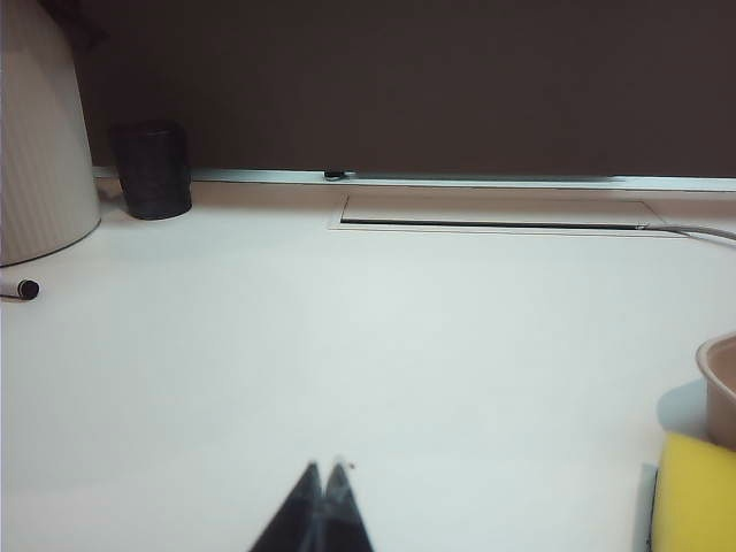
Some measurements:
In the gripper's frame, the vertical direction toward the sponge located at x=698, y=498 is down.
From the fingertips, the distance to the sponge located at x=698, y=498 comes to 21.4 cm.
